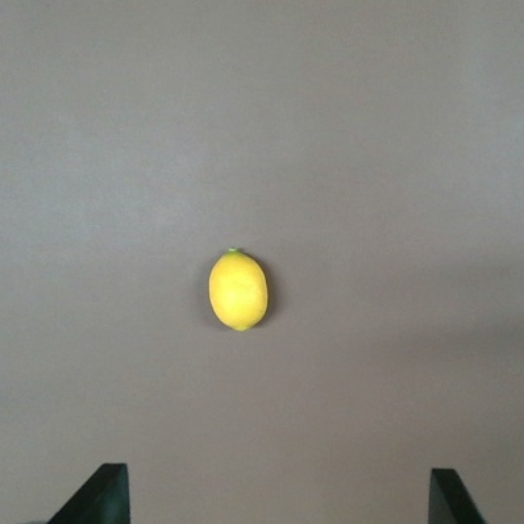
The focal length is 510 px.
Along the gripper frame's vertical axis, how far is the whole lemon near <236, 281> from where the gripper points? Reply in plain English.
The gripper's vertical error to the whole lemon near <236, 281>, expressed in its own frame, is 50 mm up.

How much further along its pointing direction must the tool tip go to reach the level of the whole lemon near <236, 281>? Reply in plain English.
In the gripper's forward direction, the gap from the tips to the whole lemon near <236, 281> measures 369 mm.

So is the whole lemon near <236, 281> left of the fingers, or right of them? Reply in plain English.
Relative to the gripper, the whole lemon near <236, 281> is on the left.

